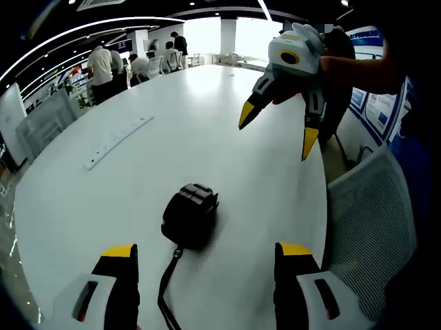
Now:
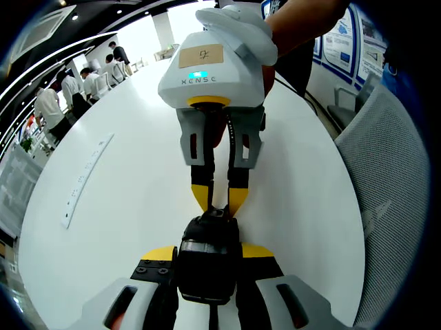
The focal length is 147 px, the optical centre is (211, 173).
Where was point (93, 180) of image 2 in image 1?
[126, 144]
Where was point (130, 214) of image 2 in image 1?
[148, 177]
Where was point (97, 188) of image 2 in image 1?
[127, 151]
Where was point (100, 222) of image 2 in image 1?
[120, 175]
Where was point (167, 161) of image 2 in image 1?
[190, 152]
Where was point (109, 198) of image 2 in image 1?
[136, 161]
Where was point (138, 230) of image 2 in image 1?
[149, 189]
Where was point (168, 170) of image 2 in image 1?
[188, 158]
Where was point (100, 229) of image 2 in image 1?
[118, 179]
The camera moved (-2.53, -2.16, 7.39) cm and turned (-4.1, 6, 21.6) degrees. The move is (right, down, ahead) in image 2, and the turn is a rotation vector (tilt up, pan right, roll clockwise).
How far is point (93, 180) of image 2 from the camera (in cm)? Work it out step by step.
In image 1: (126, 144)
Lens distortion: too large to triangulate
Estimated depth ≈ 26.0 cm
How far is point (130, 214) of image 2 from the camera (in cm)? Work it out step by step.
In image 1: (148, 177)
Lens distortion: too large to triangulate
Estimated depth ≈ 20.0 cm
